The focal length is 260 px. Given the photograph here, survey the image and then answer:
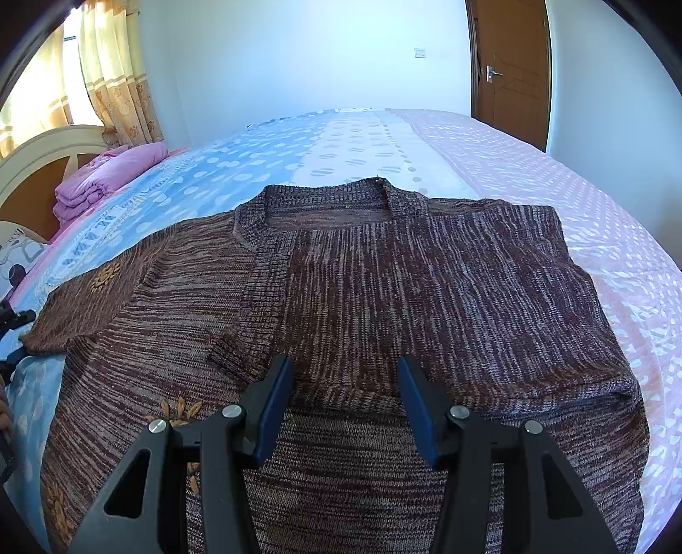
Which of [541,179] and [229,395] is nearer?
[229,395]

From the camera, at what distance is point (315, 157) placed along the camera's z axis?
37.2 cm

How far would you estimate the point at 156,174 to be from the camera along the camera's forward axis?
59.7cm

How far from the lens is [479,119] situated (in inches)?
63.64

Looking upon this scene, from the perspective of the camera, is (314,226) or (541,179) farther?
(541,179)

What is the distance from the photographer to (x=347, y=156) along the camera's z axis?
1.200 feet

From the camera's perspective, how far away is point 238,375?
0.119 meters

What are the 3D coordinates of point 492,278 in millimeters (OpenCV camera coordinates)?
(91, -9, 143)

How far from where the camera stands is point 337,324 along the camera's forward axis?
0.448 ft

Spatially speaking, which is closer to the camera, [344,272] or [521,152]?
[344,272]

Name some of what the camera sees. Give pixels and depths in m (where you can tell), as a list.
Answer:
- headboard (43,149)
- brown door (507,64)
- brown knitted sweater (426,277): 0.151 m

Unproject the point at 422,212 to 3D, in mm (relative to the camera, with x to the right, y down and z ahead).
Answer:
(63, -65, 197)

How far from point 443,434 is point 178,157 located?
1104 millimetres

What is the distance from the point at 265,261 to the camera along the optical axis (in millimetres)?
180

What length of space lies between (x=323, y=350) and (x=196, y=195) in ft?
1.253

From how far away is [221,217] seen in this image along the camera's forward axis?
243mm

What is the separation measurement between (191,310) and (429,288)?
0.155 meters

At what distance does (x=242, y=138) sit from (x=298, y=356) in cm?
85.7
